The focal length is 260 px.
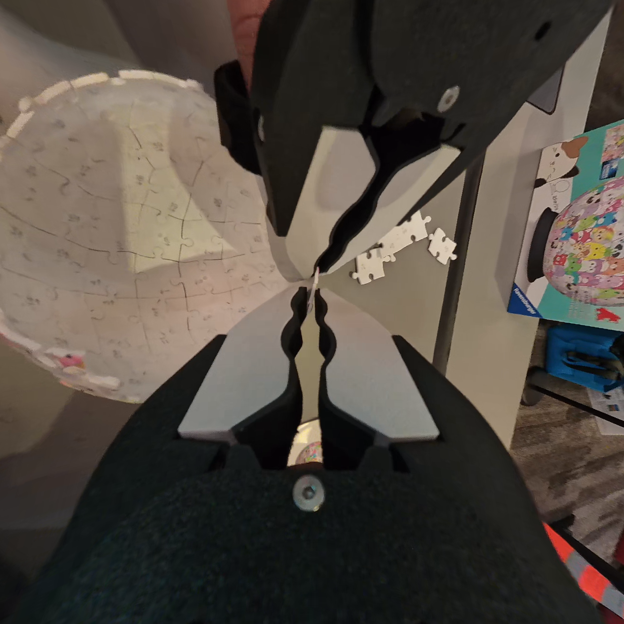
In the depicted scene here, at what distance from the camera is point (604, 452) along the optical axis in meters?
2.091

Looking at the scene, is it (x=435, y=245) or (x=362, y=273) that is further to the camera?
(x=435, y=245)

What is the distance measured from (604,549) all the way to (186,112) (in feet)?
14.232

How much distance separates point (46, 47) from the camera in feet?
0.468

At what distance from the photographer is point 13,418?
16.4 cm

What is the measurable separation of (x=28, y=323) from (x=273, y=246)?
0.096 m

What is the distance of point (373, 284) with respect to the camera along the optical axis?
247 mm

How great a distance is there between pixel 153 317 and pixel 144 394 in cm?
7.4

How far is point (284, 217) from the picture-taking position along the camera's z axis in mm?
89

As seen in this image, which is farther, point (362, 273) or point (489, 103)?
point (362, 273)

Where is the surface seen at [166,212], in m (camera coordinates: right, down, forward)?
(-0.087, -0.060, 0.157)

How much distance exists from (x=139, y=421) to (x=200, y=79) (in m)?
0.210

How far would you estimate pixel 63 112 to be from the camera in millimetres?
92

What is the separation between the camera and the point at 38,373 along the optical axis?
0.165 meters

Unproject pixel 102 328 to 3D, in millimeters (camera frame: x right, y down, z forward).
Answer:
(-106, 8, 133)

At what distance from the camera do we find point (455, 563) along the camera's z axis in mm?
41

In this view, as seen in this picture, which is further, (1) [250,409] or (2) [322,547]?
(1) [250,409]

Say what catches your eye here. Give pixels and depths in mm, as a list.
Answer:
- puzzle box (580, 236): 264 mm
